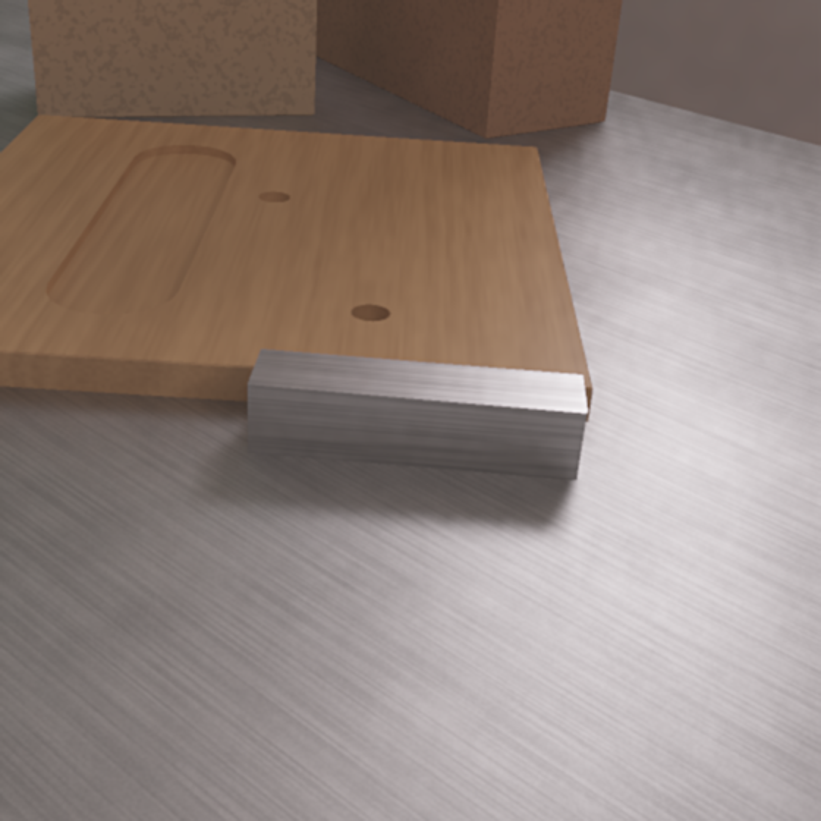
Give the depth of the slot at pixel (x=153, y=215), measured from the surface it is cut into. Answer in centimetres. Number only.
0.4
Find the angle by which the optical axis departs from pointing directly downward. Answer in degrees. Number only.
60
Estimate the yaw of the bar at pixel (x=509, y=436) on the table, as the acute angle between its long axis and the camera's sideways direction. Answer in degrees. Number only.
4
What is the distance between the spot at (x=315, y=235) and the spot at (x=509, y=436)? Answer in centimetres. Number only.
14.1
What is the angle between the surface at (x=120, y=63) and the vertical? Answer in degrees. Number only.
0
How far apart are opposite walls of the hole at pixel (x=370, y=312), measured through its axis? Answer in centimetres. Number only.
1.2
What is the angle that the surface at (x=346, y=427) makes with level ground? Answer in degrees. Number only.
90
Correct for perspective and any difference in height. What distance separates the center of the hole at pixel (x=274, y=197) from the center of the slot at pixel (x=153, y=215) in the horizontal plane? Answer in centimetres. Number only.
4.7
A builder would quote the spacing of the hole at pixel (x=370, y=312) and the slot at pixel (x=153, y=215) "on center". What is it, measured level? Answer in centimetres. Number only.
10.3
